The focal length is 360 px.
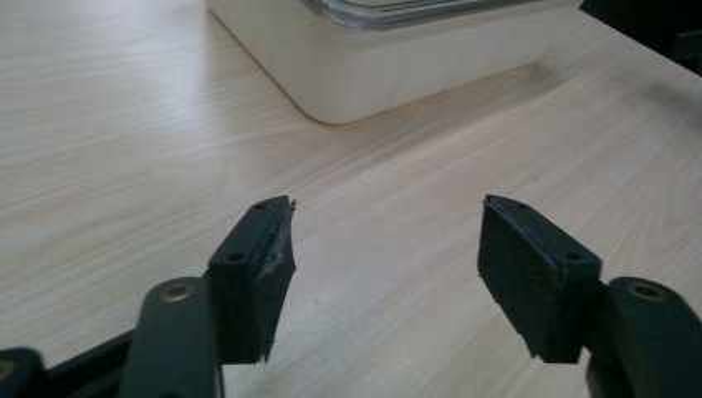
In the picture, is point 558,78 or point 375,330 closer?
point 375,330

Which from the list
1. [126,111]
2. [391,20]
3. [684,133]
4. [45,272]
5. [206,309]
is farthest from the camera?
[684,133]

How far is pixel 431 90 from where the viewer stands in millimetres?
264

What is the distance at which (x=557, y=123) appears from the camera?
0.987 feet

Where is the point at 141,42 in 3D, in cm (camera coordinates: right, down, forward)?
(-14.4, -10.8, 24.4)

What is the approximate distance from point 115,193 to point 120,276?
0.146 feet

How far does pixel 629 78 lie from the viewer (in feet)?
1.307

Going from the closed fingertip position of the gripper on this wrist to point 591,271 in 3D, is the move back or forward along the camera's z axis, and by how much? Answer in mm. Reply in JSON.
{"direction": "back", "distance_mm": 45}

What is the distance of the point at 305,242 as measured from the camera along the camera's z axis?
0.176 m

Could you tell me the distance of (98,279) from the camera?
144mm

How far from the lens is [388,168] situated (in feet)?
0.726

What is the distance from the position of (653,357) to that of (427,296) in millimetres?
125

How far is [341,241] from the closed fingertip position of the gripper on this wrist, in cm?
7.1

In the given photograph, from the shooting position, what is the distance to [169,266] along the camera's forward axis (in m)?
0.154

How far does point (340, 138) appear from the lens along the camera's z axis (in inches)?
8.98

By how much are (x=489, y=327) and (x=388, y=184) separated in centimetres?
9.2

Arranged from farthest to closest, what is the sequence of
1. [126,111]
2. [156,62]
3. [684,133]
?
[684,133]
[156,62]
[126,111]

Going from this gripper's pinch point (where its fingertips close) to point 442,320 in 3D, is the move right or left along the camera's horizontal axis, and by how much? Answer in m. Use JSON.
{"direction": "right", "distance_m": 0.033}

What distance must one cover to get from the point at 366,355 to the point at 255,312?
9.5 cm

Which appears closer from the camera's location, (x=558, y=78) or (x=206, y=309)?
(x=206, y=309)

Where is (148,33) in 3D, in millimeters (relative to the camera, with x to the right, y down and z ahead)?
(-144, -117, 252)

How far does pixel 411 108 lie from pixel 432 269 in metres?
0.131

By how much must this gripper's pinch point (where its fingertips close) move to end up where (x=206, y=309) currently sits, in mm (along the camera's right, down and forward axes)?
(-35, 12, -52)

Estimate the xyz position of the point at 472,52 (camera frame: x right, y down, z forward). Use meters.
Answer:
(0.086, -0.104, 0.254)

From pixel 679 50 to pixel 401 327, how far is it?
0.408 metres

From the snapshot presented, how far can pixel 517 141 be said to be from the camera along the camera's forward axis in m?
0.270

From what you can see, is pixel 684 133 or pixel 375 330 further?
pixel 684 133
